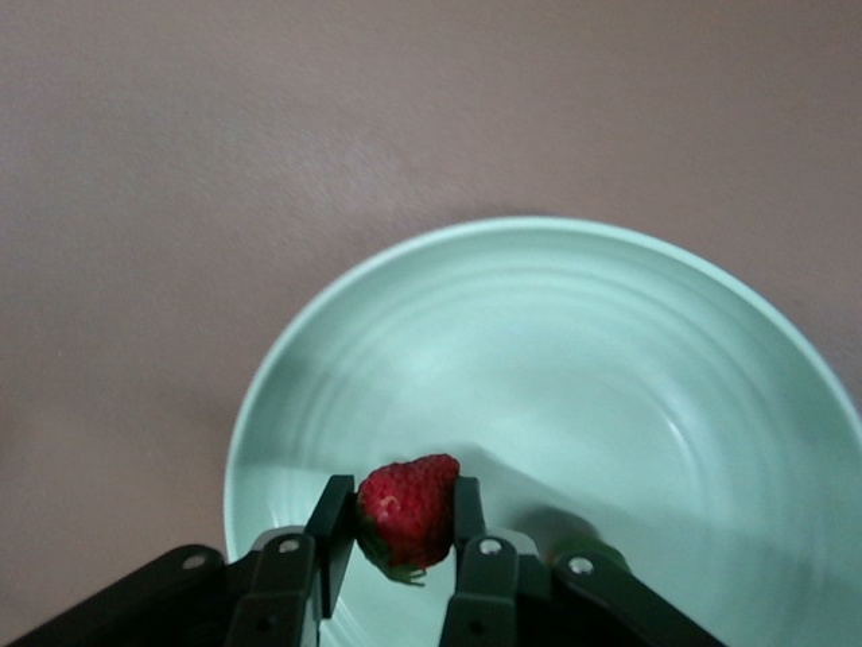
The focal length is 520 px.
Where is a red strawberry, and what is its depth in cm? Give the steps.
Pixel: (406, 531)
Edge pixels: (408, 463), (408, 582)
Apparent size = 582 - 463 = 119 px
Real size ≈ 3.1 cm
Depth = focal length · real size / apparent size = 520 · 3.1 / 119 = 13.5 cm
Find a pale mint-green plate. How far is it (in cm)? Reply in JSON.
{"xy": [614, 384], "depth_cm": 17.1}
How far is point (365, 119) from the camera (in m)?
0.180
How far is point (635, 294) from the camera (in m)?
0.161
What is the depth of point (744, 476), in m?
0.164
